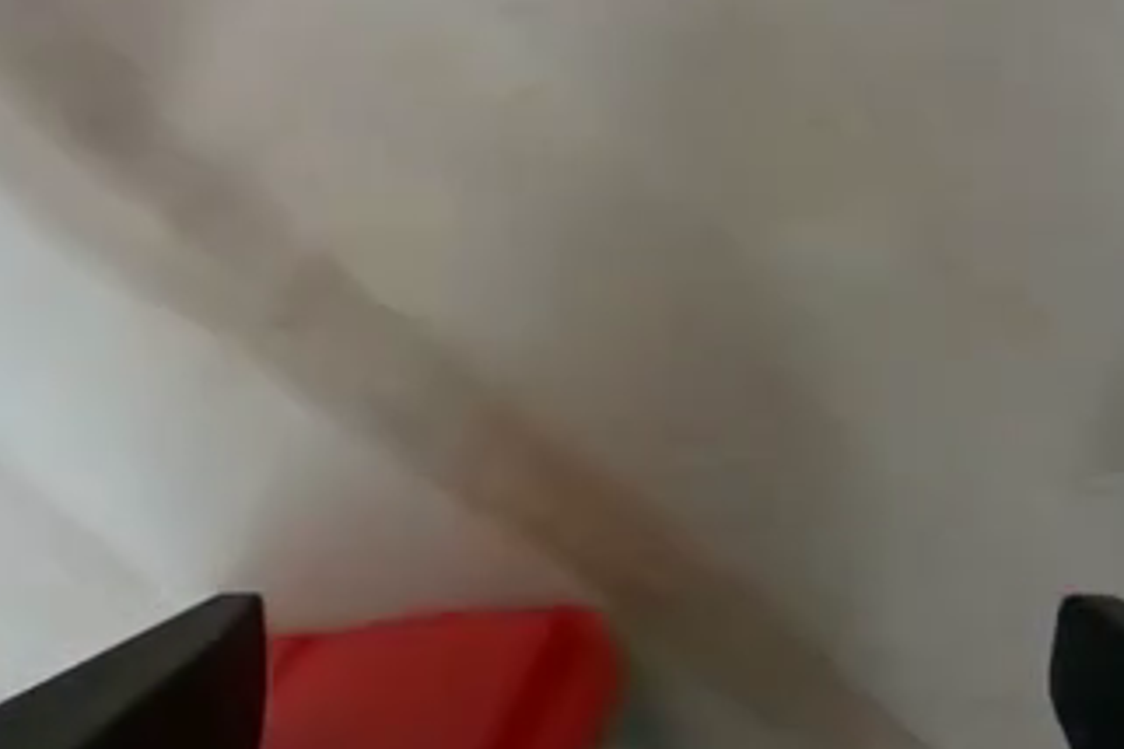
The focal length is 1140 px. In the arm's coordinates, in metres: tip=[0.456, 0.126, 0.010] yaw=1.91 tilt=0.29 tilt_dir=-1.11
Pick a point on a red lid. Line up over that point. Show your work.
Red lid: at (432, 712)
Going straight down, the gripper lands at: (707, 542)
Offset right in the picture ≈ -0.025 m
Offset up in the picture ≈ -0.013 m
Picture right, in the arm's axes = (cos(yaw), sin(yaw)) = (cos(1.91), sin(1.91)) = (-0.333, 0.943)
Picture up, in the arm's axes = (-sin(yaw), cos(yaw)) = (-0.943, -0.333)
Move = offset right × picture right + offset up × picture up = -0.025 × (-0.333, 0.943) + (-0.013) × (-0.943, -0.333) = (0.021, -0.019) m
Goal = tip + move = (0.456, 0.126) + (0.021, -0.019) = (0.477, 0.107) m
Length of the move = √(0.021² + (-0.019)²) = 0.028 m
Lined up before the move (within 0.02 m)? 0.028 ≥ 0.02, so no
